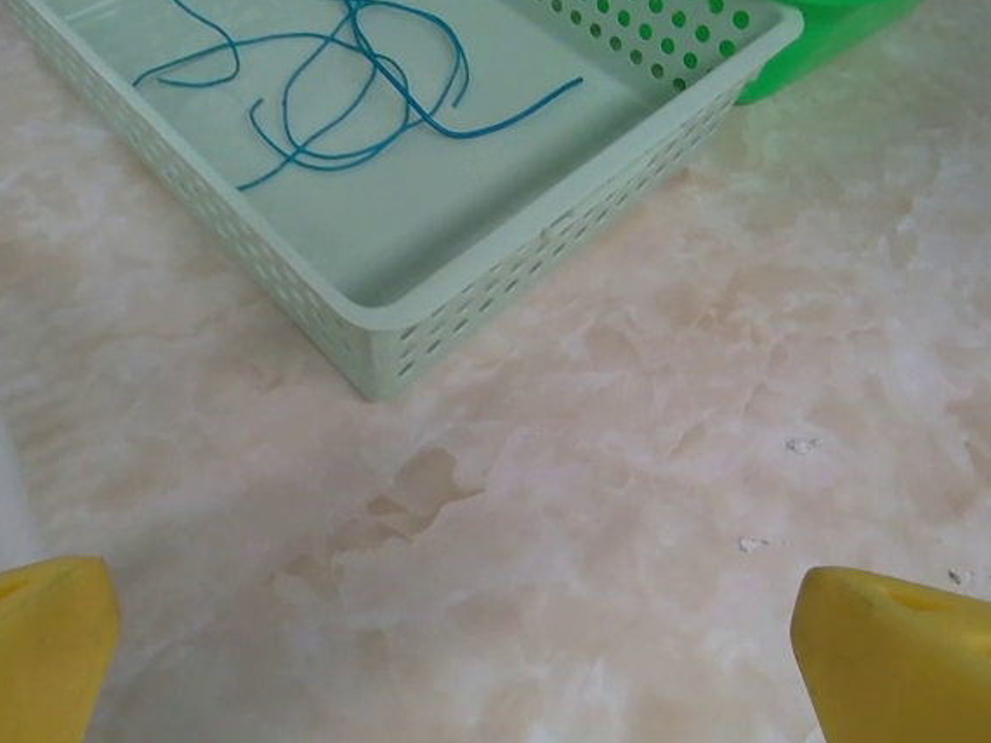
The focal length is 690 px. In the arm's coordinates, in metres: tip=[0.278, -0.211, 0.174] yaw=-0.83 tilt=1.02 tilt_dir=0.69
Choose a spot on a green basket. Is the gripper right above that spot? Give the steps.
Green basket: pixel (833, 13)
Where the gripper would land: (411, 700)
Gap right in the image ≈ 0.174 m
Gap up in the image ≈ 0.269 m
Image right, in the arm's axes = (cos(yaw), sin(yaw)) = (cos(-0.83), sin(-0.83)) = (0.675, -0.738)
Image up, in the arm's axes = (-sin(yaw), cos(yaw)) = (0.738, 0.675)
Move = gap right · image right + gap up · image up = 0.174 · (0.675, -0.738) + 0.269 · (0.738, 0.675) = (0.316, 0.053) m
New position = tip + move = (0.278, -0.211) + (0.316, 0.053) = (0.594, -0.158) m
Distance to move = √(0.316² + 0.053²) = 0.320 m
Lined up (within 0.02 m)? 0.320 ≥ 0.02, so no
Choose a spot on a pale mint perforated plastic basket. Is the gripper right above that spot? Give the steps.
Pale mint perforated plastic basket: pixel (389, 256)
Where the gripper would land: (411, 700)
Gap right in the image ≈ -0.018 m
Gap up in the image ≈ 0.185 m
Image right, in the arm's axes = (cos(yaw), sin(yaw)) = (cos(-0.83), sin(-0.83)) = (0.675, -0.738)
Image up, in the arm's axes = (-sin(yaw), cos(yaw)) = (0.738, 0.675)
Move = gap right · image right + gap up · image up = -0.018 · (0.675, -0.738) + 0.185 · (0.738, 0.675) = (0.124, 0.138) m
New position = tip + move = (0.278, -0.211) + (0.124, 0.138) = (0.402, -0.073) m
Distance to move = √(0.124² + 0.138²) = 0.186 m
Lined up (within 0.02 m)? 0.186 ≥ 0.02, so no
